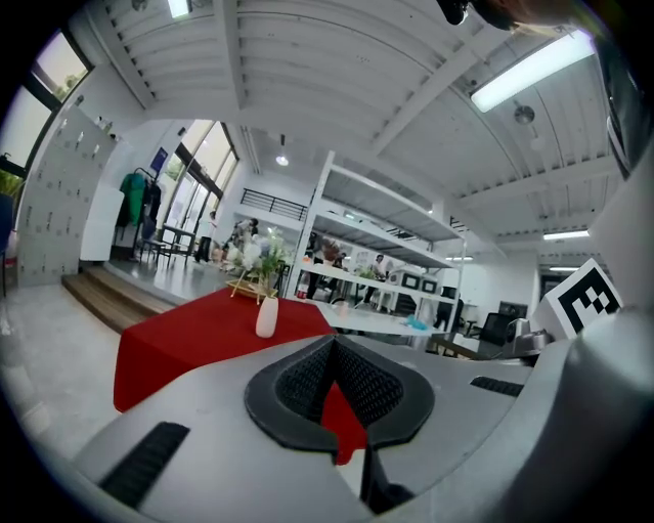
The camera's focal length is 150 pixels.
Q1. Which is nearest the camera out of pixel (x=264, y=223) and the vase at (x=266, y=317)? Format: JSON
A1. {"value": "vase at (x=266, y=317)"}

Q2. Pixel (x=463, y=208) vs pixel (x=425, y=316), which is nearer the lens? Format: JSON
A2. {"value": "pixel (x=425, y=316)"}

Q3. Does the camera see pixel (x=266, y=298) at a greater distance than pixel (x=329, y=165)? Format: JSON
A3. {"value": false}

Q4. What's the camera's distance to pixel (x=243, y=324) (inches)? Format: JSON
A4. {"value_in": 18.4}

